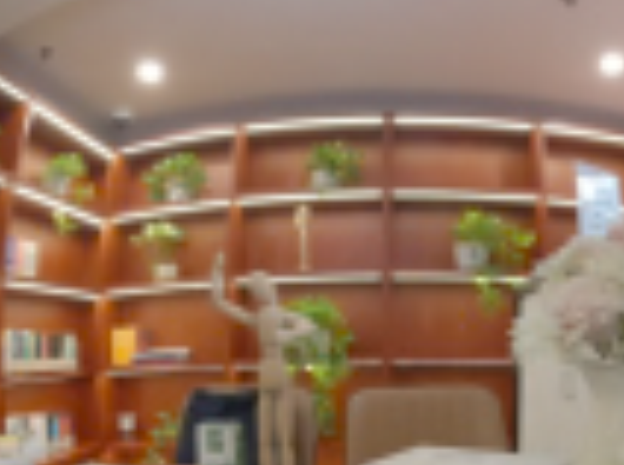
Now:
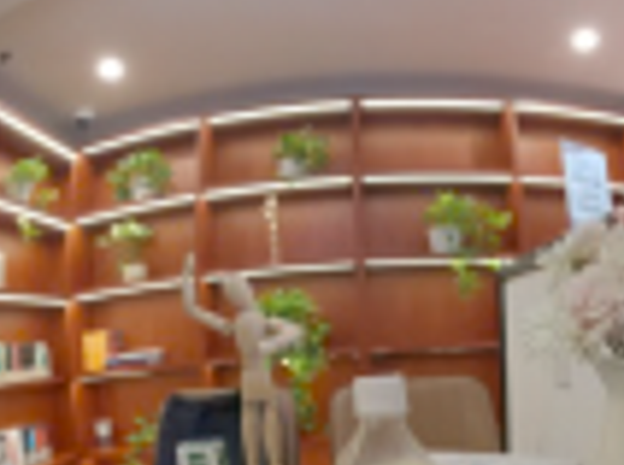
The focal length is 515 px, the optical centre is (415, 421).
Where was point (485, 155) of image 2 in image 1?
[514, 176]
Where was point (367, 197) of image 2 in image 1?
[397, 211]
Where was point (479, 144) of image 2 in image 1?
[508, 164]
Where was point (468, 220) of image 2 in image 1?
[492, 238]
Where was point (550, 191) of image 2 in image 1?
[569, 212]
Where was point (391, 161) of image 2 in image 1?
[421, 178]
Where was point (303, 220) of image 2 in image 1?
[333, 231]
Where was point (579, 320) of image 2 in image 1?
[561, 323]
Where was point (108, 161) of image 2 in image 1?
[145, 163]
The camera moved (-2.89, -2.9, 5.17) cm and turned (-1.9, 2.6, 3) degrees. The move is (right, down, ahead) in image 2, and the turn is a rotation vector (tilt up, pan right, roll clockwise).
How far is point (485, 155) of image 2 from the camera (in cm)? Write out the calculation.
Match in image 1: (514, 176)
Lens distortion: too large to triangulate
Estimated depth: about 247.0 cm
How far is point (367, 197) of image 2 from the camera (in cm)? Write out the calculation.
Match in image 1: (397, 211)
Lens distortion: too large to triangulate
Estimated depth: about 245.0 cm
